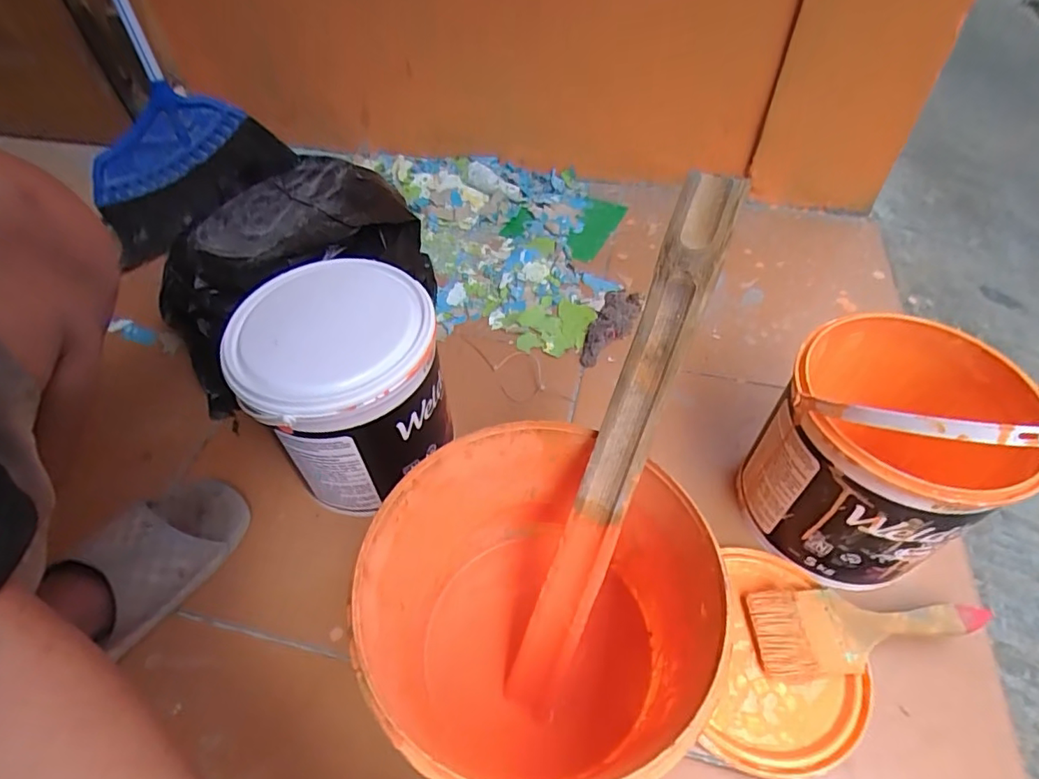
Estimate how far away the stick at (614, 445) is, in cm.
37.2
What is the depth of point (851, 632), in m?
0.46
